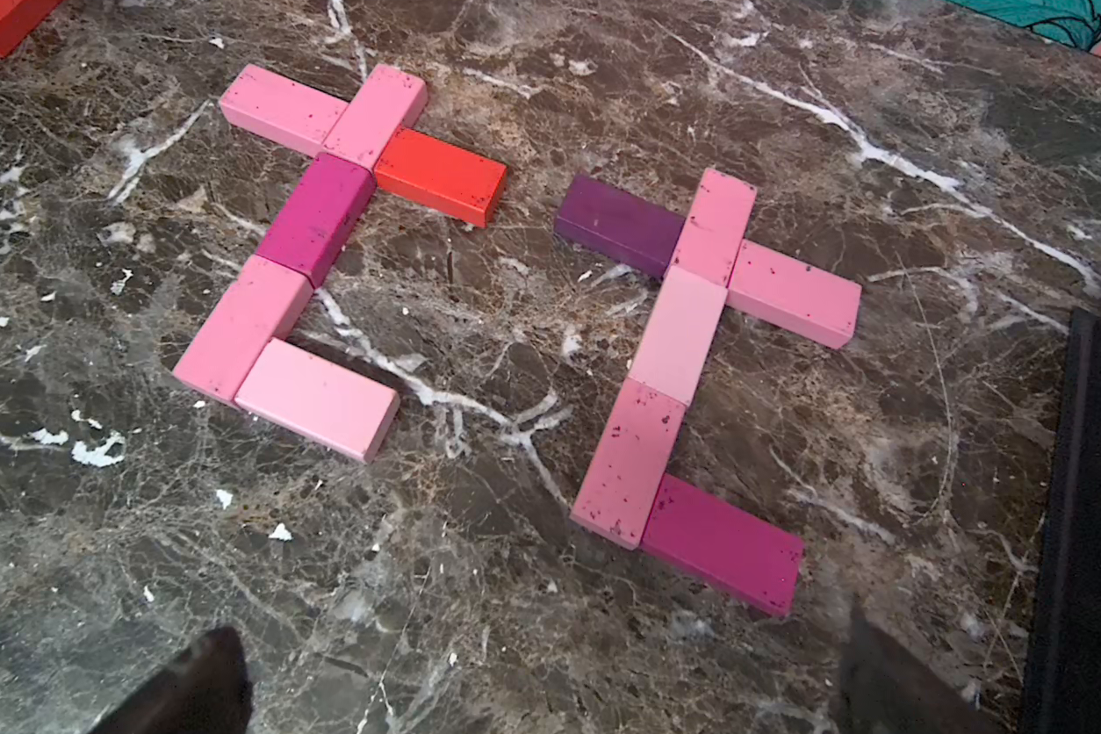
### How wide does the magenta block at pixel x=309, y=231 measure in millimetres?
32mm

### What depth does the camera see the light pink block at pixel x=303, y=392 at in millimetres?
248mm

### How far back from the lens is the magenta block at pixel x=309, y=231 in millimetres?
276mm

